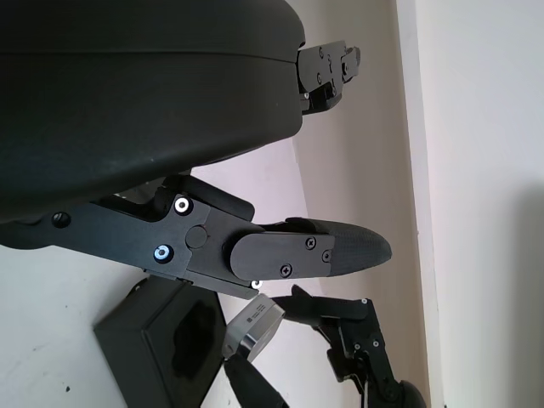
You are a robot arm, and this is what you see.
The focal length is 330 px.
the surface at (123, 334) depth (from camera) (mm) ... 105
